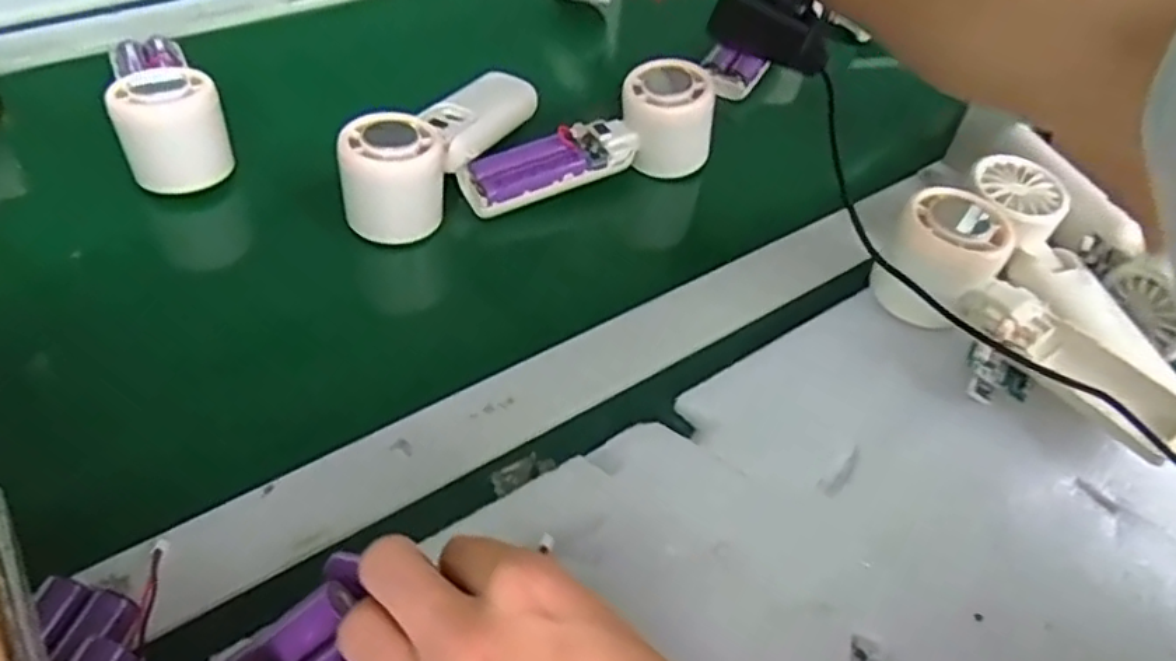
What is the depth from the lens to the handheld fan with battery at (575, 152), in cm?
50.9
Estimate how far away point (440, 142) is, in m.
0.478
